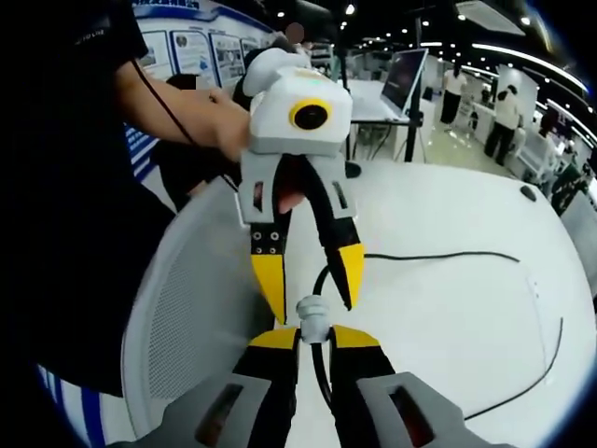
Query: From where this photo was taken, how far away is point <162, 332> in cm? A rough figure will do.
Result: About 17 centimetres.
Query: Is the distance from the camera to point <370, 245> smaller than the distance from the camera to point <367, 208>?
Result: Yes.
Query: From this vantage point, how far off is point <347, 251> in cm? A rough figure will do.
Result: About 14 centimetres.
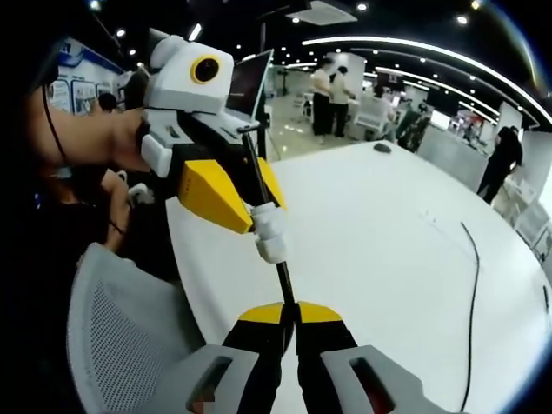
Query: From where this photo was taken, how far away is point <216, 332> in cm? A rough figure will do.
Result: About 21 centimetres.
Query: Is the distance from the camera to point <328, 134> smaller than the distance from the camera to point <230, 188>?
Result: No.
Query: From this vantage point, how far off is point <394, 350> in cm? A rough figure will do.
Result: About 17 centimetres.
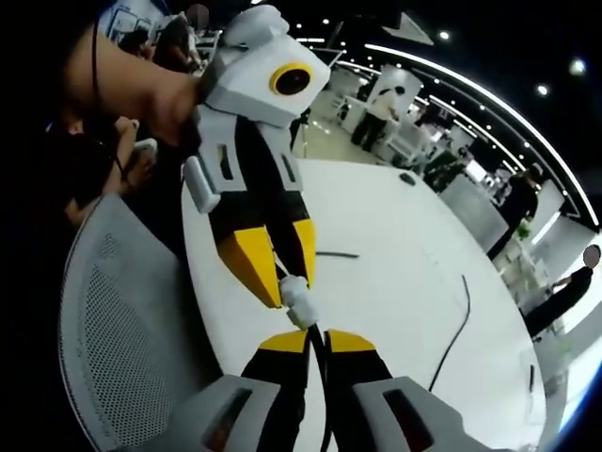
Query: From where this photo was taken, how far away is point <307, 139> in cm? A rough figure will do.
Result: About 288 centimetres.
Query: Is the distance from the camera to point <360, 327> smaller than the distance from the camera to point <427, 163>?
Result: Yes.
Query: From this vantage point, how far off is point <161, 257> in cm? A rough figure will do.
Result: About 24 centimetres.
